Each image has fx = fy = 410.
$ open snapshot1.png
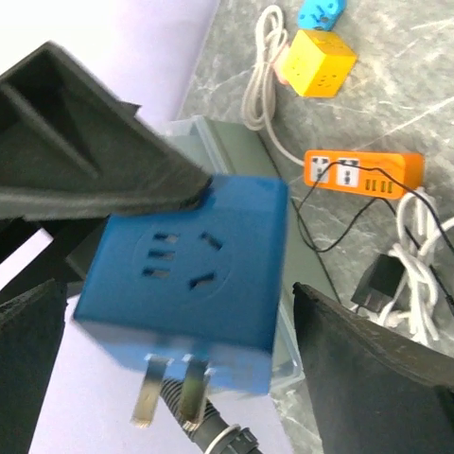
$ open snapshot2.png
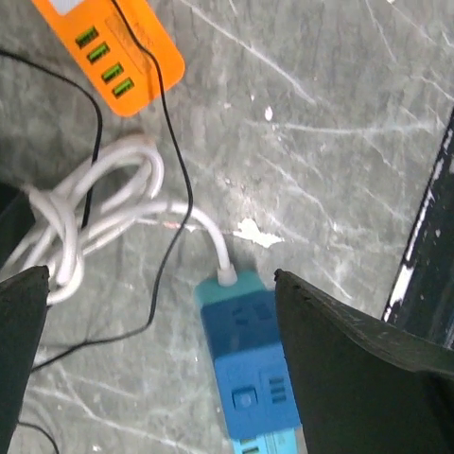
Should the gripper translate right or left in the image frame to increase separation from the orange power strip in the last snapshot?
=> Right.
